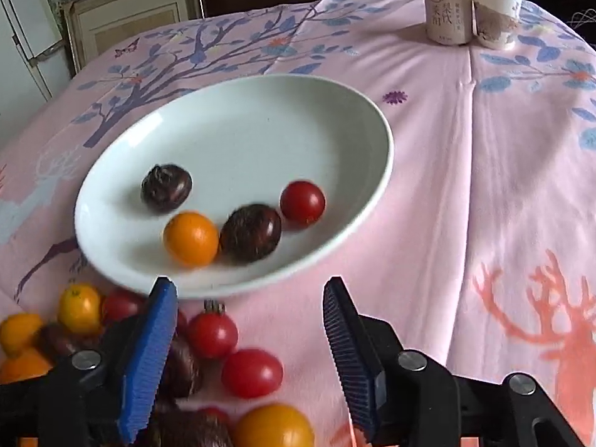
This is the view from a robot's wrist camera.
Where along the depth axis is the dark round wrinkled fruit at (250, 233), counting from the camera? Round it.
The dark round wrinkled fruit at (250, 233) sits about 0.24 meters away.
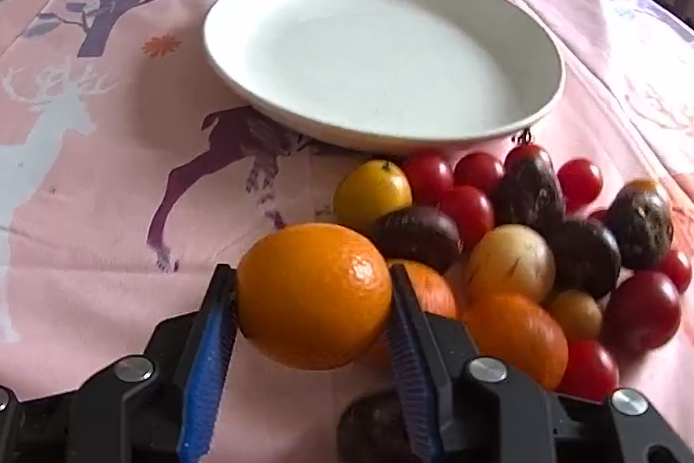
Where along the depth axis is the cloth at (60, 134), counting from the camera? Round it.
The cloth at (60, 134) sits about 0.29 meters away.
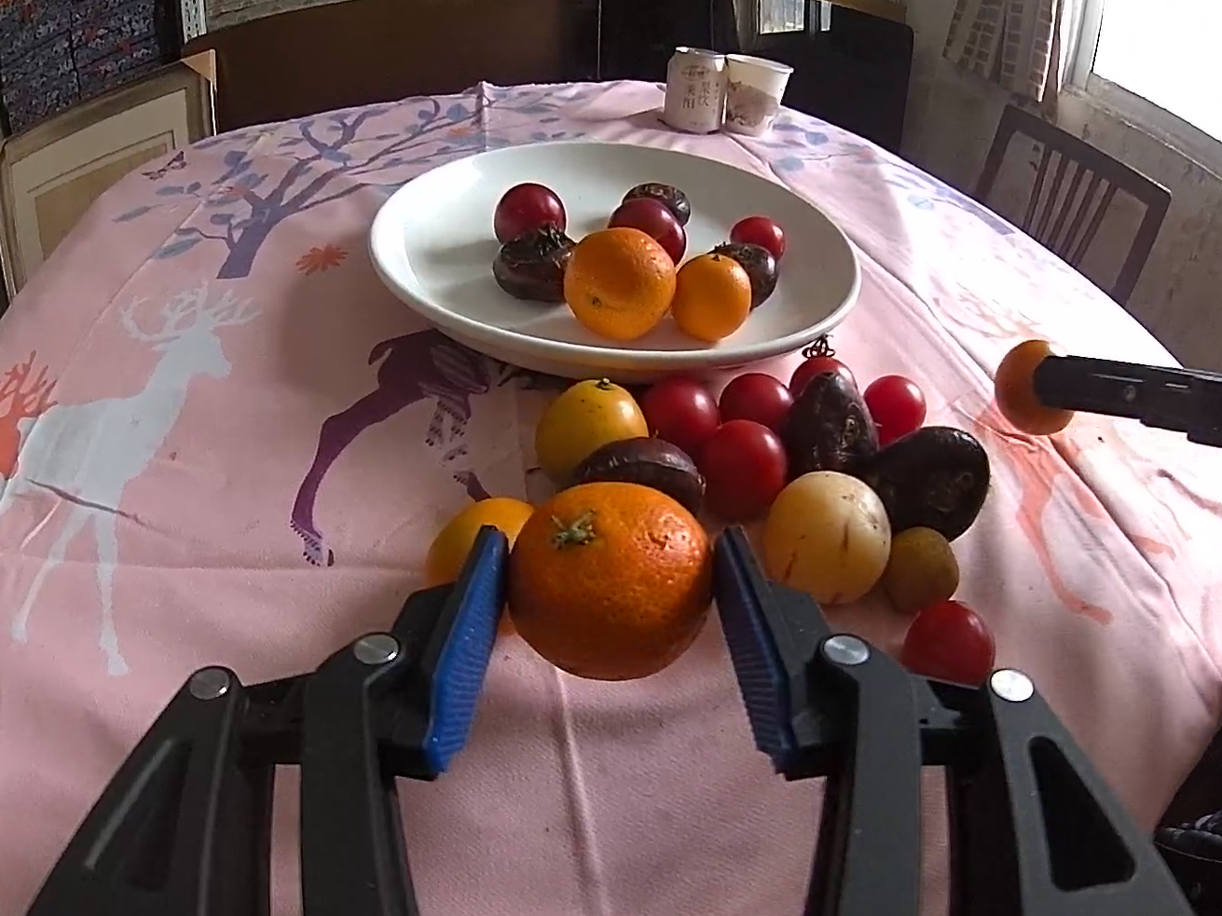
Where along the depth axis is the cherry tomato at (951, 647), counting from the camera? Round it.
The cherry tomato at (951, 647) sits about 0.13 meters away.
